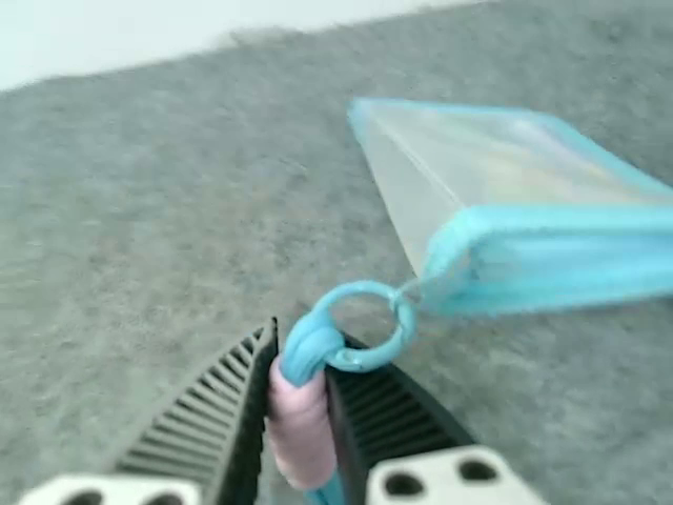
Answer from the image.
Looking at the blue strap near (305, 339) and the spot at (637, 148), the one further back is the spot at (637, 148).
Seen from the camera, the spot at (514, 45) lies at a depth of thirty centimetres.
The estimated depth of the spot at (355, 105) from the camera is twenty-eight centimetres.
